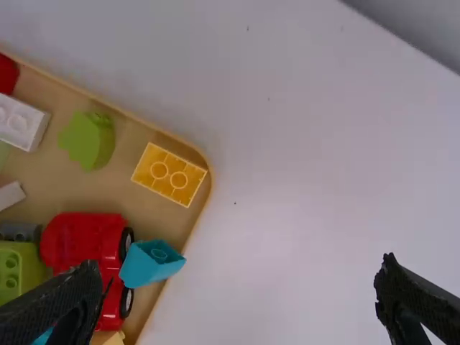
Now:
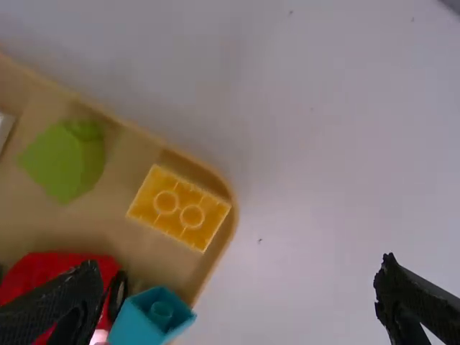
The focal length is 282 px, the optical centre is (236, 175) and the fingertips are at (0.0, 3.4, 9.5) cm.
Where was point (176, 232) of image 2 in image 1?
[168, 192]
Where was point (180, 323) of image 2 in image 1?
[173, 261]
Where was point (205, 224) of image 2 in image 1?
[188, 186]
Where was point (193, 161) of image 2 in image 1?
[179, 140]
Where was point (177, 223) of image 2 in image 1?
[168, 186]
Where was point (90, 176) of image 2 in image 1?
[105, 152]
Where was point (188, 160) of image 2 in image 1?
[175, 140]
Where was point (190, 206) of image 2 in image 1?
[177, 173]
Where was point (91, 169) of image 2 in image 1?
[106, 148]
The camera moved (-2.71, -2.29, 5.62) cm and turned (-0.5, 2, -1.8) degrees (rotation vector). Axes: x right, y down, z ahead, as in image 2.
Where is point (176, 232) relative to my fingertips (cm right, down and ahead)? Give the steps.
In image 1: (168, 192)
Lens distortion: small
With the camera's turn undone = (168, 192) rotated by (0.5, -2, 1.8) degrees = (157, 187)
Shift in y = 187 - 232 = -45 px
Pixels from centre = 187 - 175 = 12 px
Depth = (focal length × move down - pixels from centre × move ahead) / shift = (282 × (-2.29) - 12 × 5.62) / (-45) = (-645.78 - 67.44) / (-45) = -713.22 / (-45) = 15.8 cm
Right of the camera = (x - centre x) × depth / focal length = (176 - 236) × 15.8 / 282 = -3.4 cm
Down from the camera = (y - centre y) × depth / focal length = (232 - 175) × 15.8 / 282 = 3.2 cm
Offset = (right, down, depth) - fingertips = (-3.4, 3.2, 15.8) - (0.0, 3.4, 9.5) = (-3.4, -0.2, 6.3) cm
If I closed now, would that point be between the fingertips? no
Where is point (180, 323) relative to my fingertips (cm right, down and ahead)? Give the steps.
In image 1: (173, 261)
Lens distortion: small
With the camera's turn undone = (173, 261) rotated by (0.5, -2, 1.8) degrees = (160, 257)
Shift in y = 257 - 323 = -66 px
Pixels from centre = 257 - 175 = 82 px
Depth = (focal length × move down - pixels from centre × move ahead) / shift = (282 × (-2.29) - 82 × 5.62) / (-66) = (-645.78 - 460.84) / (-66) = -1106.62 / (-66) = 16.8 cm
Right of the camera ≈ -3.3 cm
Down from the camera ≈ 9.0 cm
Offset = (right, down, depth) - fingertips = (-3.3, 9.0, 16.8) - (0.0, 3.4, 9.5) = (-3.3, 5.6, 7.3) cm
If I closed now, would that point be between the fingertips? no
